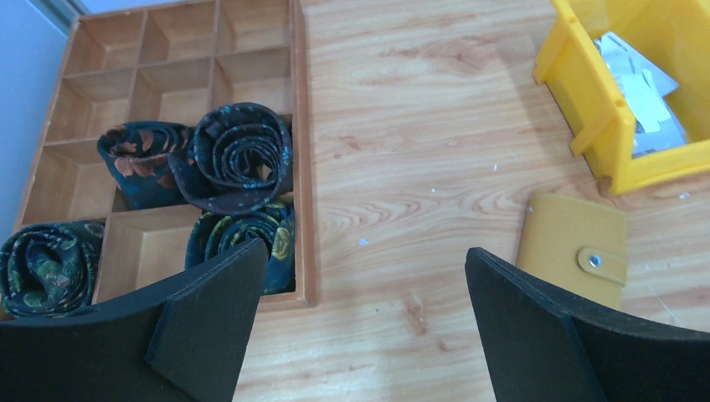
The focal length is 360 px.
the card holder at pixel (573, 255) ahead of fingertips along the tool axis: 76 mm.
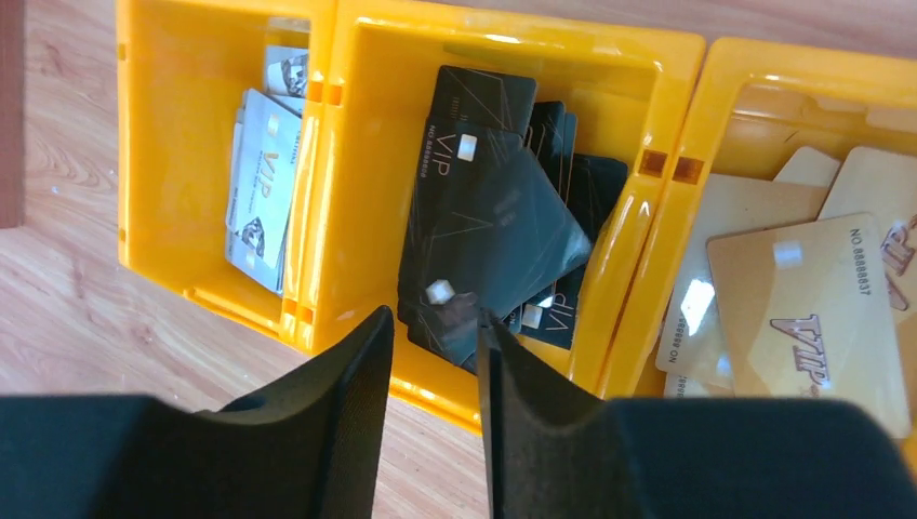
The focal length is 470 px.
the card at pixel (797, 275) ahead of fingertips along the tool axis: 25 mm.
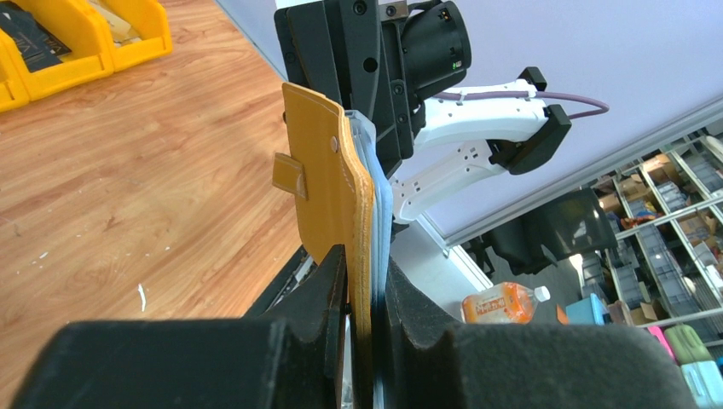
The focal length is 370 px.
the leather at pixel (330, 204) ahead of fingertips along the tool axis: 23 mm.
